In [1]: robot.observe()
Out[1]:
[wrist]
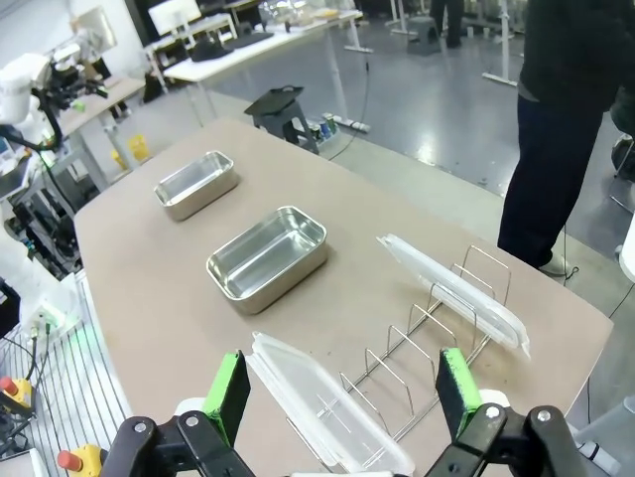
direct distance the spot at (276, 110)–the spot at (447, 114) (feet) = 4.5
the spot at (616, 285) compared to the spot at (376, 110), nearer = spot at (616, 285)
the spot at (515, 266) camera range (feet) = 1.6
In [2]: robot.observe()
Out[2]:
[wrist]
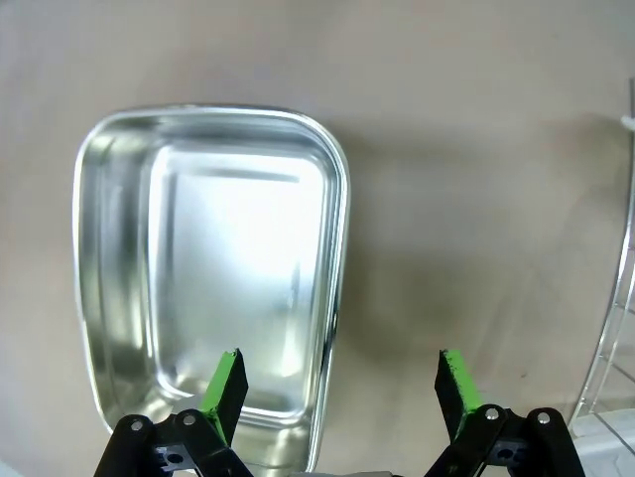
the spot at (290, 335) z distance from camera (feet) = 0.6
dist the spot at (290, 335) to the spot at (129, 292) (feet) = 0.3
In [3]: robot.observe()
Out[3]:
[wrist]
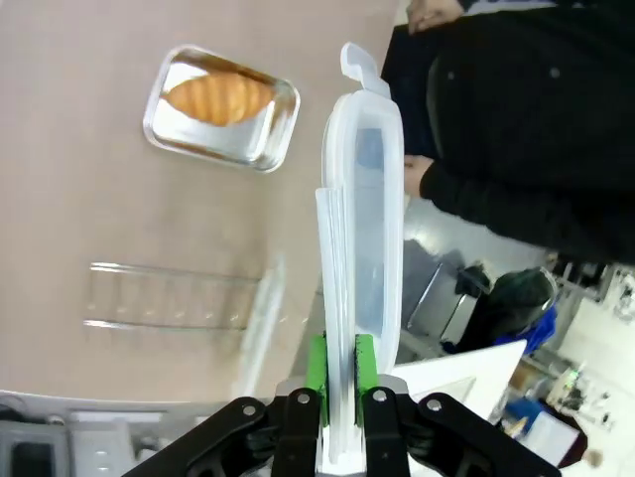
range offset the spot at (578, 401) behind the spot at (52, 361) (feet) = 9.5
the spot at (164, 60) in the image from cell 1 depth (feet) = 13.6
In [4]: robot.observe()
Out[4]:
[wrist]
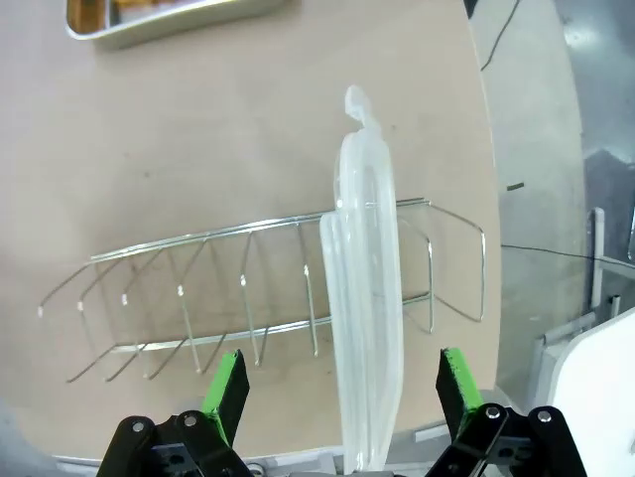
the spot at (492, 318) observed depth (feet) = 1.1
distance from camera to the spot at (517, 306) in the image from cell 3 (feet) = 5.7
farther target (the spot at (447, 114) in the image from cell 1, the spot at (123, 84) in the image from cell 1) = spot at (447, 114) in the image from cell 1
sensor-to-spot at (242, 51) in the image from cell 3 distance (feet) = 1.4
